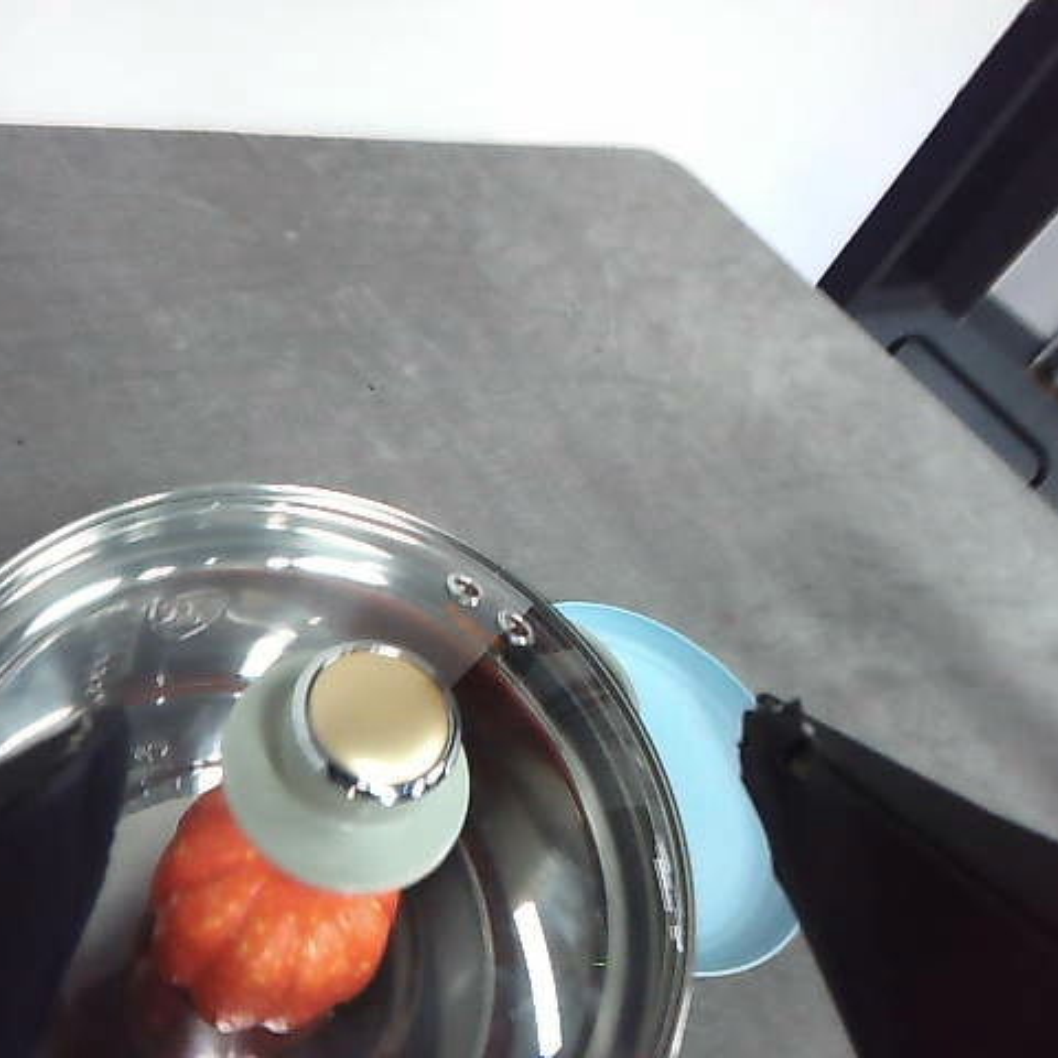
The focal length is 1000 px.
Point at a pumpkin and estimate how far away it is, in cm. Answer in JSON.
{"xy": [270, 948], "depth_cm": 29.0}
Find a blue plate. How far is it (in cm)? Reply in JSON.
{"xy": [695, 704], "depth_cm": 56.4}
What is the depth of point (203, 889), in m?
0.30
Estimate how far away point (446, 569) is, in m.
0.37
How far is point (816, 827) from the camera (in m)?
0.11
